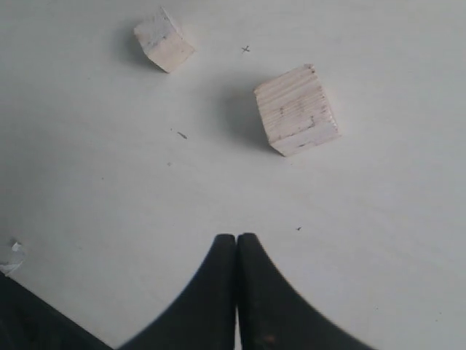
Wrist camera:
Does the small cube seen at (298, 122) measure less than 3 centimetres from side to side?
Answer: no
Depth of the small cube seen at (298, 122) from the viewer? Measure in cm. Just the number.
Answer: 27.1
